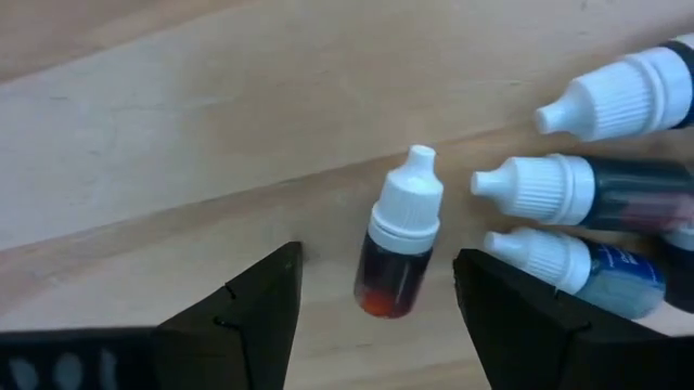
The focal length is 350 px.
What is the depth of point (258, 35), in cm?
7.9
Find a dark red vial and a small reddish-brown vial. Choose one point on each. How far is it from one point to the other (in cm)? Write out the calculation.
Dark red vial: pixel (392, 271), depth ≈ 9.4 cm
Small reddish-brown vial: pixel (403, 223), depth ≈ 8.6 cm
Difference in the image plane ≈ 1.3 cm
Depth difference = 9.4 − 8.6 = 0.8 cm
Distance = √(difference in the image plane² + depth difference²) = √(1.3² + 0.8²) = 1.5 cm
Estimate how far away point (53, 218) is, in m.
0.105
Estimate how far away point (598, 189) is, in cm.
8.0
